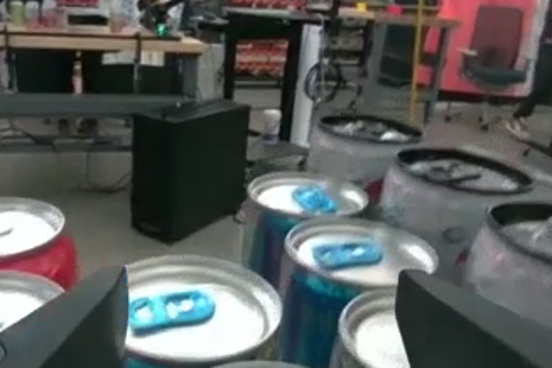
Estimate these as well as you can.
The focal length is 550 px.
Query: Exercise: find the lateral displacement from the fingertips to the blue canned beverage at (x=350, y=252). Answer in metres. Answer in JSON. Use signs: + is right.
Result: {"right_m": 0.037}
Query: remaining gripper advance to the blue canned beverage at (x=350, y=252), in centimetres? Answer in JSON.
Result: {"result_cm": 7.8}
